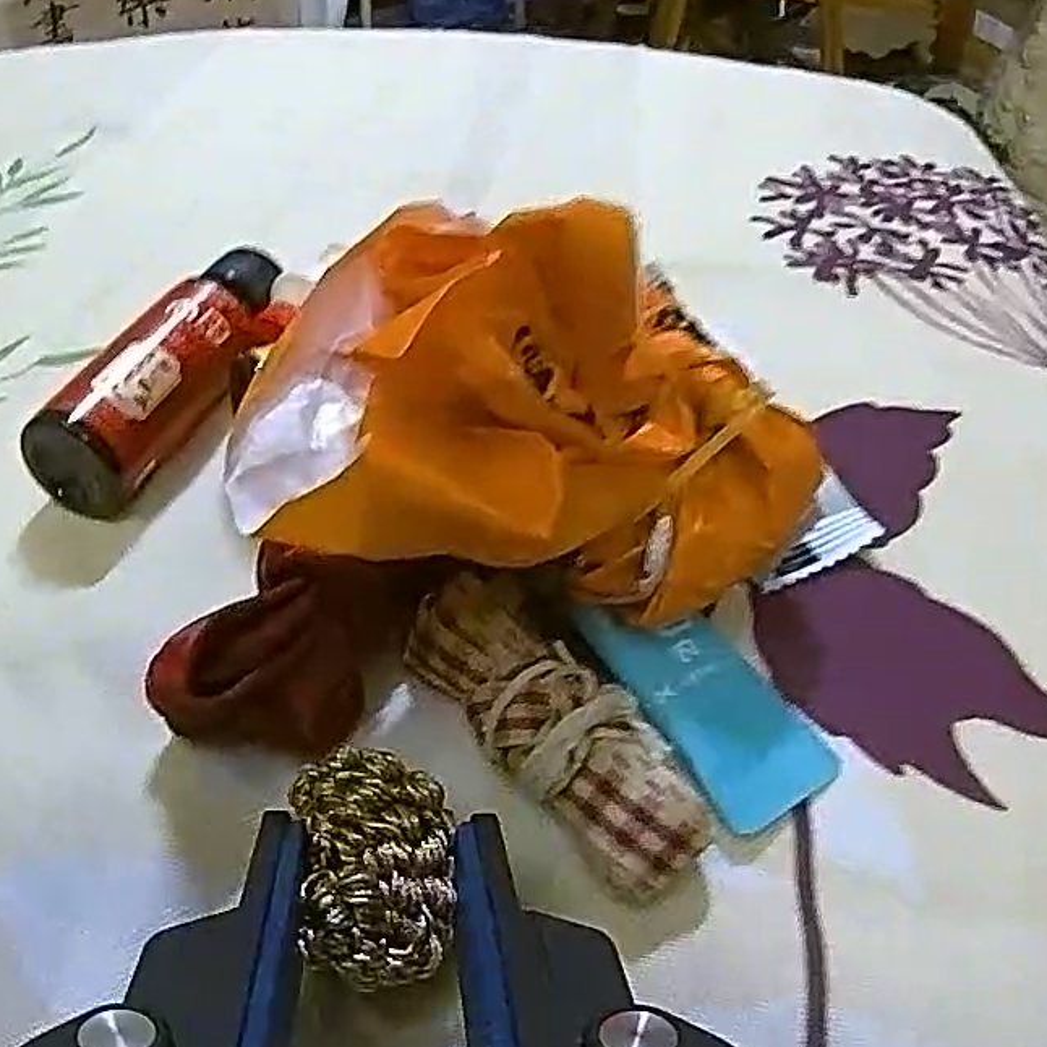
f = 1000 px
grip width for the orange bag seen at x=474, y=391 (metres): 0.047
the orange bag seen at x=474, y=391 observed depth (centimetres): 12.1
